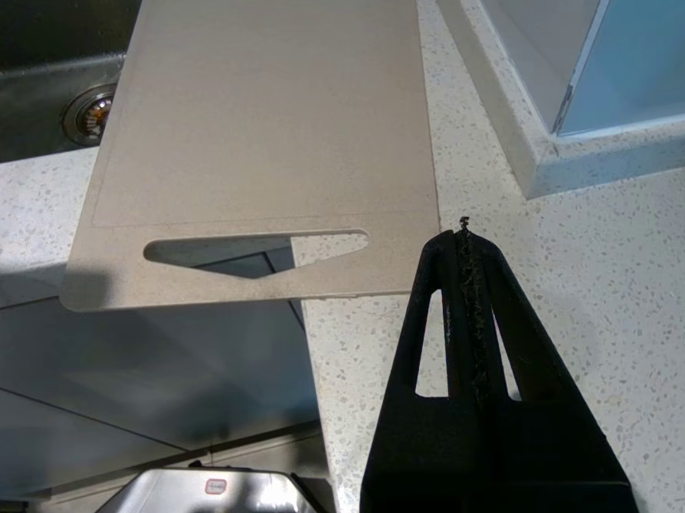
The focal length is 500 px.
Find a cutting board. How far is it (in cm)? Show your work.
Position in the image: (267, 143)
Edges: (100, 150), (428, 131)
Span in the image = √((428 − 100)² + (150 − 131)²) = 329 px
True span ≈ 25.4 cm
Distance = focal length × true span ÷ span in the image = 500 × 25.4 ÷ 329 = 38.6 cm
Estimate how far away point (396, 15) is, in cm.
45.3
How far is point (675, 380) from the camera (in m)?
0.302
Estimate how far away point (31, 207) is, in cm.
35.9
